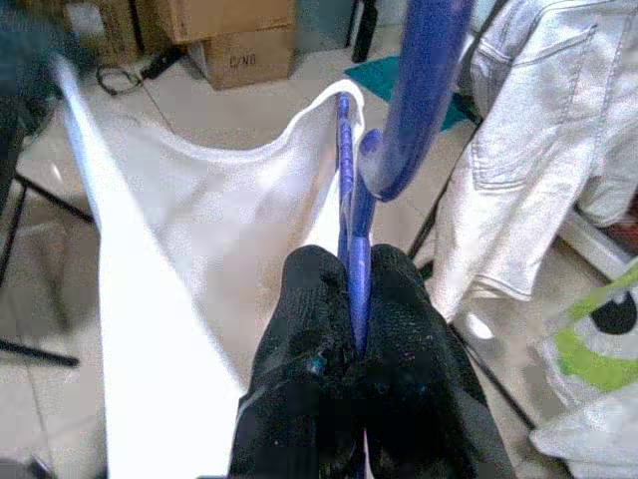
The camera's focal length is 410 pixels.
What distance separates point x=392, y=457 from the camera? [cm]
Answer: 5.9 centimeters, roughly.
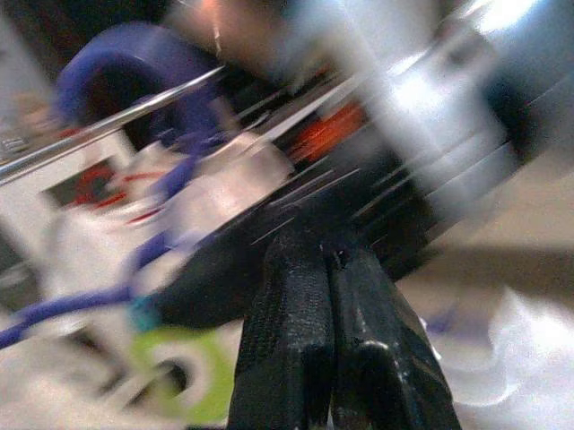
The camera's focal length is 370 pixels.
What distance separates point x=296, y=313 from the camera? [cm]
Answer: 6.1 centimeters, roughly.
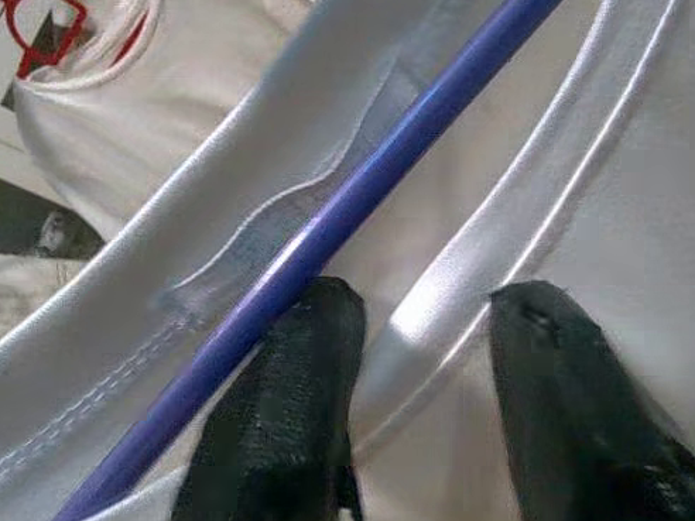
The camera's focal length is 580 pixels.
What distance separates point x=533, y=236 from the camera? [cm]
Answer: 10.1 centimeters, roughly.
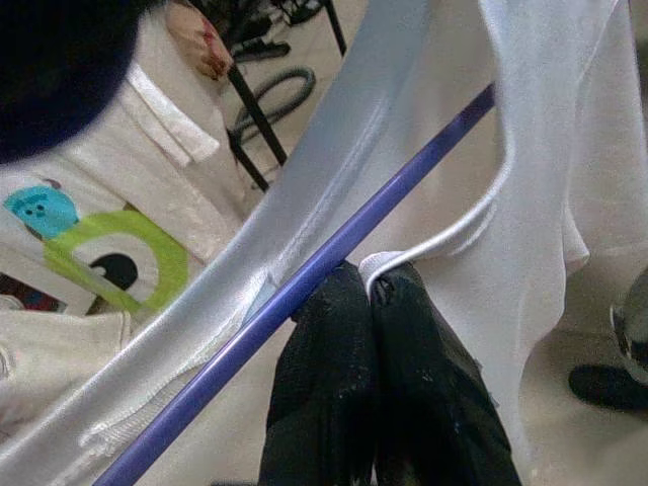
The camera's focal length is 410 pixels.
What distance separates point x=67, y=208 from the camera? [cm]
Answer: 59.0 centimeters, roughly.
